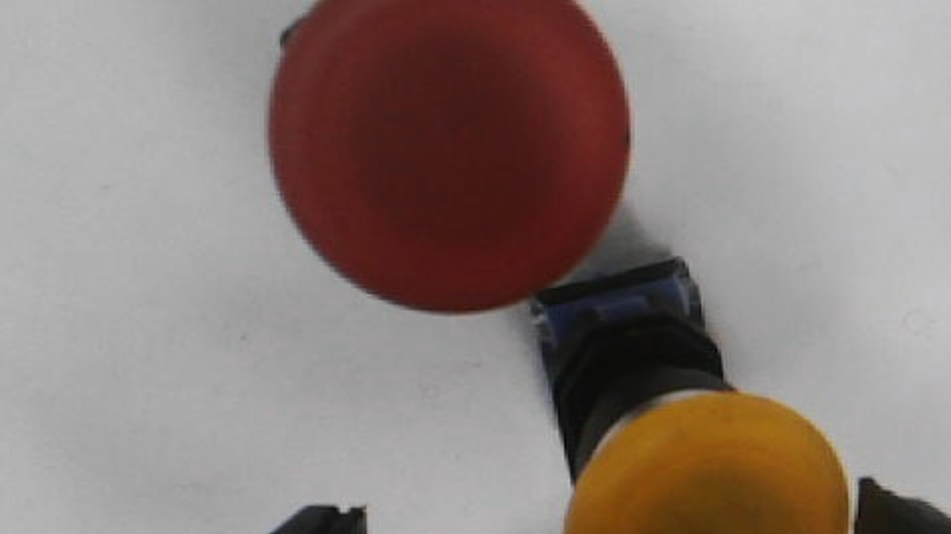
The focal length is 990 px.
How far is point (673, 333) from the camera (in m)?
0.161
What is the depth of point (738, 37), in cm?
18.2
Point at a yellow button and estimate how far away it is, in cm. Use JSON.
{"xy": [710, 514], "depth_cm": 12.5}
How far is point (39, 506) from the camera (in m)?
0.187
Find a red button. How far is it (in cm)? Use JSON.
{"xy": [450, 123], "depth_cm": 10.3}
